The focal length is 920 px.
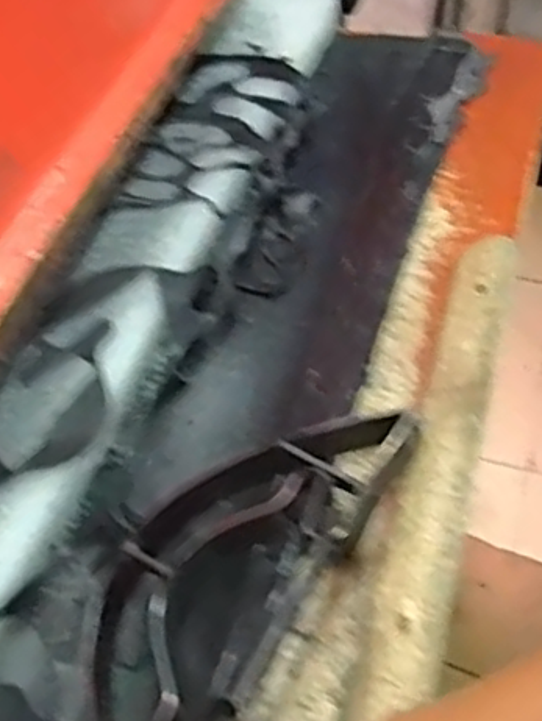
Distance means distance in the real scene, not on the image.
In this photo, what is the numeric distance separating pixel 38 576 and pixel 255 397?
17.0 cm

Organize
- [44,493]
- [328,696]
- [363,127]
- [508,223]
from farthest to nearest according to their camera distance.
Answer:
[363,127] > [508,223] > [44,493] > [328,696]

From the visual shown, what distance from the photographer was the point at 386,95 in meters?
0.797

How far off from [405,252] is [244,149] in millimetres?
158

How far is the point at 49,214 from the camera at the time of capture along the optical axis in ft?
2.003

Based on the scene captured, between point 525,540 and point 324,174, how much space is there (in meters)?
1.012

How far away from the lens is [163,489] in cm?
57.6

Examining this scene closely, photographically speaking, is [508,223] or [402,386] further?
[508,223]

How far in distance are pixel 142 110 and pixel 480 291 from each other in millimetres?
292

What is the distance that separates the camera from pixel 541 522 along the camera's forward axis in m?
1.607

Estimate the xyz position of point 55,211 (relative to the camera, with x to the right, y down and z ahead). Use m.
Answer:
(-0.143, -0.099, 0.616)

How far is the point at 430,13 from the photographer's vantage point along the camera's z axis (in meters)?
2.115

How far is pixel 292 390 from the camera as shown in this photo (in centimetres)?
60.5

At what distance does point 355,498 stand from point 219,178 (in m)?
0.301

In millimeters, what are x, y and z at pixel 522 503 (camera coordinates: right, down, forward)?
(444, 251, 1631)

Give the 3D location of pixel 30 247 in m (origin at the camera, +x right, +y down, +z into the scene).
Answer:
(-0.151, -0.072, 0.586)

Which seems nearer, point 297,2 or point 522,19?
point 297,2

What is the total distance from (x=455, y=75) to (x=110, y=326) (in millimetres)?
403

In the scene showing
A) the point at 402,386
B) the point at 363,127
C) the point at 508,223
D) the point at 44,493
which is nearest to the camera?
the point at 44,493

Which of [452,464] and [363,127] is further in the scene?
[363,127]

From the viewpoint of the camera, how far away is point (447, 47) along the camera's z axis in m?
0.827

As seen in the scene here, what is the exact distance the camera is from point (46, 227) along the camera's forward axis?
60.2 cm

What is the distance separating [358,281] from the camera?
662mm
